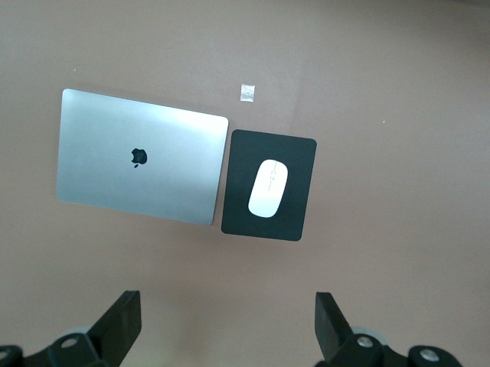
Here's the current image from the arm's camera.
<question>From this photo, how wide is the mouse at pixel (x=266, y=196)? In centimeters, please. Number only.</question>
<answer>6.0</answer>
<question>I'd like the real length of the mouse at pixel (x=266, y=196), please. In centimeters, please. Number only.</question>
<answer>11.5</answer>
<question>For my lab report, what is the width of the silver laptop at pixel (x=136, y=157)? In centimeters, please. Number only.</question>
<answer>21.0</answer>
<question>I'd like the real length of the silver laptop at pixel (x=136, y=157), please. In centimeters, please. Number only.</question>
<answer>30.5</answer>
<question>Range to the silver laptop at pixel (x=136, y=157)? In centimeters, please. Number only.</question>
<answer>55.7</answer>
